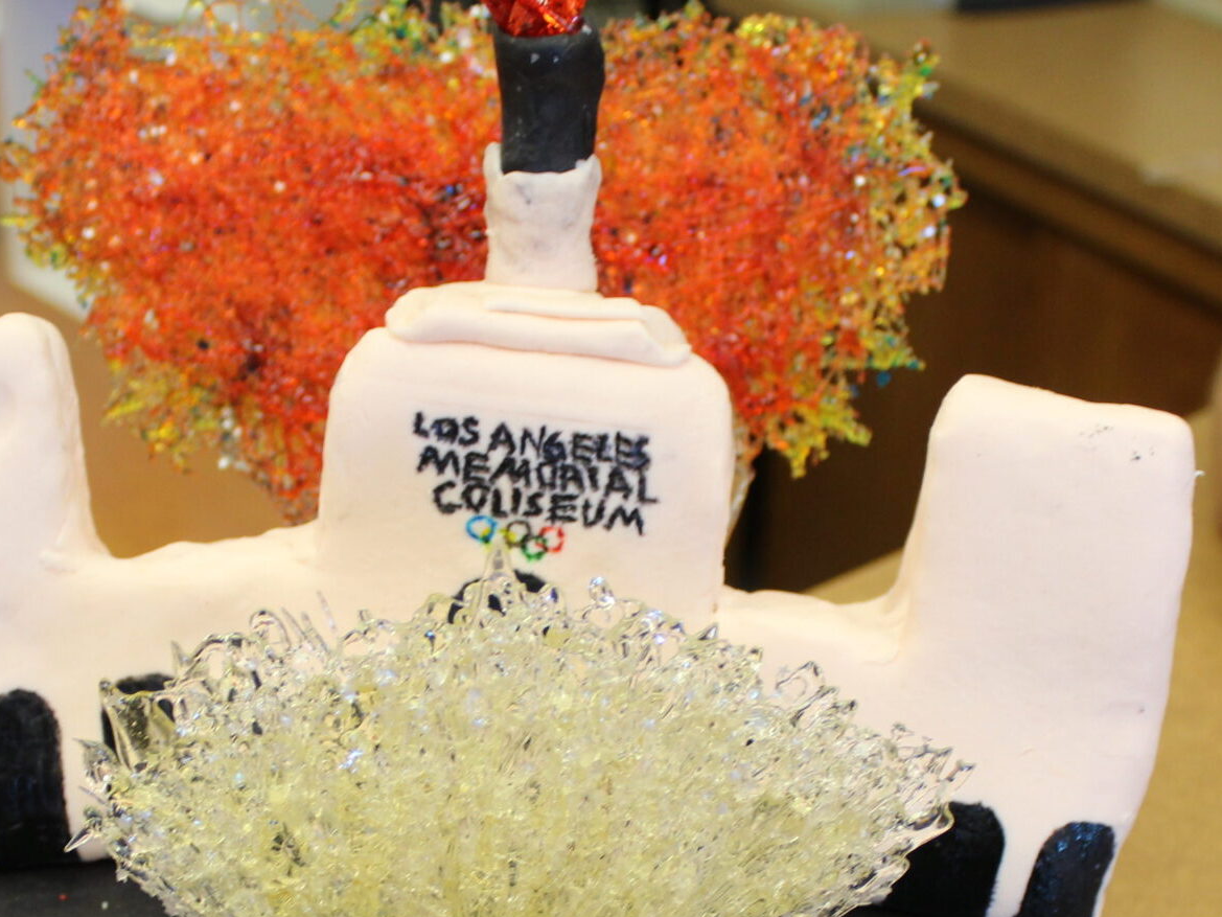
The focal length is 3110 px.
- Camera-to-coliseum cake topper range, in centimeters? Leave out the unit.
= 82.8
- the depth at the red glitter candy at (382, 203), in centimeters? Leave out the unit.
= 88.5
